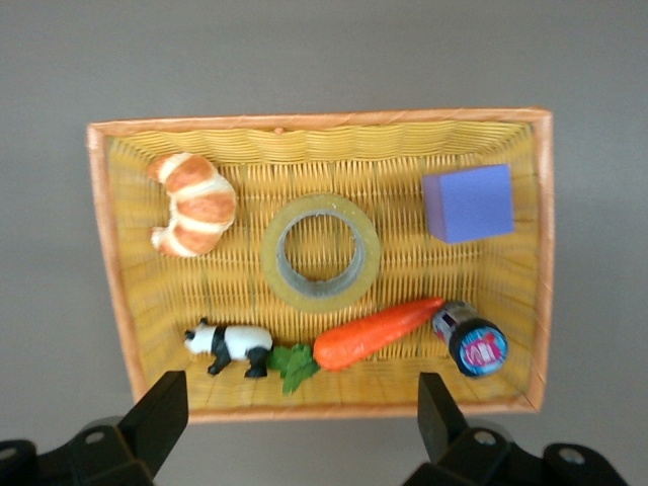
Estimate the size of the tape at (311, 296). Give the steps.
Physical span ≈ 10.9 cm
Edges: (261, 253), (380, 253)
Span in the image = 380 - 261 = 119 px
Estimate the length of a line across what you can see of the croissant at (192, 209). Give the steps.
Physical span ≈ 9.4 cm
Edges: (189, 153), (195, 255)
Span in the image = √((195 - 189)² + (255 - 153)²) = 102 px
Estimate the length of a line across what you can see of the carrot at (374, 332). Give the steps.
Physical span ≈ 14.2 cm
Edges: (314, 358), (442, 303)
Span in the image = √((442 - 314)² + (358 - 303)²) = 139 px
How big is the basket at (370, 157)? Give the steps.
Physical span ≈ 40.1 cm
Edges: (108, 273), (553, 258)
Span in the image = √((553 - 108)² + (273 - 258)²) = 445 px
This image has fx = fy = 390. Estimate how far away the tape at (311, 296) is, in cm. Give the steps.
Distance = focal length · physical span / span in the image = 390 · 10.9 / 119 = 35.7 cm
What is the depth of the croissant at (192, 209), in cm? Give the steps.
Distance = focal length · physical span / span in the image = 390 · 9.4 / 102 = 35.9 cm
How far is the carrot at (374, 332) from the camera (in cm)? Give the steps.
Distance = focal length · physical span / span in the image = 390 · 14.2 / 139 = 39.8 cm
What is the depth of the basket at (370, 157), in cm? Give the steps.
Distance = focal length · physical span / span in the image = 390 · 40.1 / 445 = 35.1 cm
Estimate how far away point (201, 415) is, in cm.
37.9
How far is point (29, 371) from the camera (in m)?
0.430
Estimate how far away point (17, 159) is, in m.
0.392
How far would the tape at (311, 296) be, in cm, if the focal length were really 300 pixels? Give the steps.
Distance = focal length · physical span / span in the image = 300 · 10.9 / 119 = 27.5 cm
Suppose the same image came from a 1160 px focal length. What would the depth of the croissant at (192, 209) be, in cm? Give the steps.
Distance = focal length · physical span / span in the image = 1160 · 9.4 / 102 = 106.9 cm
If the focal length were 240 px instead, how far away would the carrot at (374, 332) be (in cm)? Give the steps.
Distance = focal length · physical span / span in the image = 240 · 14.2 / 139 = 24.5 cm
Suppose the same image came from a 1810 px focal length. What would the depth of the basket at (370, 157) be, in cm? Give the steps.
Distance = focal length · physical span / span in the image = 1810 · 40.1 / 445 = 163.1 cm
